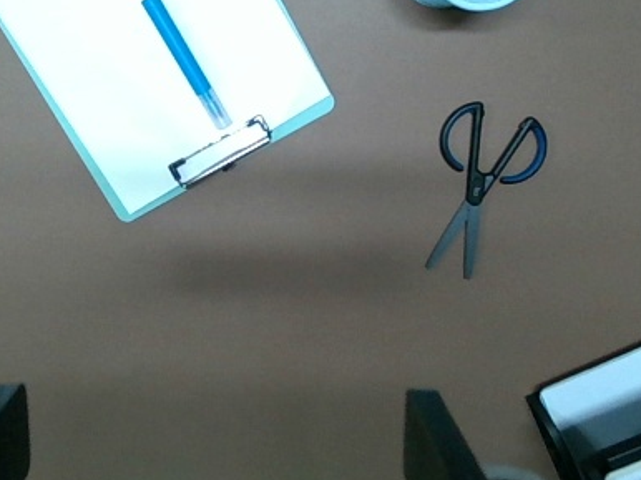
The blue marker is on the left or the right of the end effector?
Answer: left
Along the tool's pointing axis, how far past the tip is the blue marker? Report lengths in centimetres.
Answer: about 39.6 centimetres
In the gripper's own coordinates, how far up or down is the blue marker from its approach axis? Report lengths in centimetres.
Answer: up by 14.2 centimetres
